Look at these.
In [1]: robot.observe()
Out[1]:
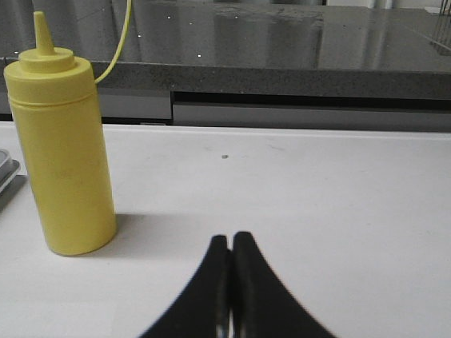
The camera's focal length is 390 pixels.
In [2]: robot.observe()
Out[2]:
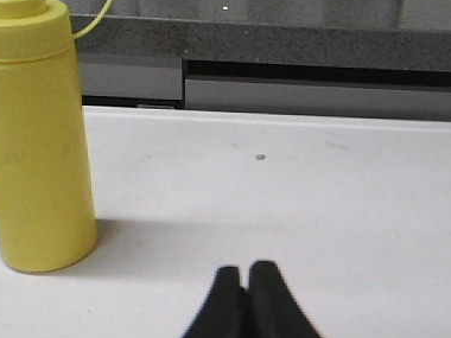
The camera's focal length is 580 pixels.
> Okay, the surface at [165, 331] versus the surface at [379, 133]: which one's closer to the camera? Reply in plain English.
The surface at [165, 331].
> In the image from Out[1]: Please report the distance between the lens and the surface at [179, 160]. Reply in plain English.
51.0 centimeters, roughly.
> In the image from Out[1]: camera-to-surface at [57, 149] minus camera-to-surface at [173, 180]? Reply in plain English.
About -17.0 centimeters.
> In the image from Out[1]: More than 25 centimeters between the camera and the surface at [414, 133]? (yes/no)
yes
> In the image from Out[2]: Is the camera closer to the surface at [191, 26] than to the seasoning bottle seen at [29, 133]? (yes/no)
no
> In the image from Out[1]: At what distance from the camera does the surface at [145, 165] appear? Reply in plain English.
Its depth is about 49.9 centimeters.
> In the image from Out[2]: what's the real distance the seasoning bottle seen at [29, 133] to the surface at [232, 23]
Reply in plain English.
I'd say 29.0 centimeters.
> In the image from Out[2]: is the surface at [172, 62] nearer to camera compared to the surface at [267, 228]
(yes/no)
no
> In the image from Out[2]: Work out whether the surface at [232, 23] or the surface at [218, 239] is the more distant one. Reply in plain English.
The surface at [232, 23], I'd say.
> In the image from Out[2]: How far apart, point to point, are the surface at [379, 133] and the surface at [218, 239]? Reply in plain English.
roughly 22.9 centimeters
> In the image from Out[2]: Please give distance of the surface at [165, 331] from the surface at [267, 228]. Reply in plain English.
Just about 12.1 centimeters.
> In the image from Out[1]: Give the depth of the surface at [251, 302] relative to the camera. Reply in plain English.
Looks like 7.9 centimeters.
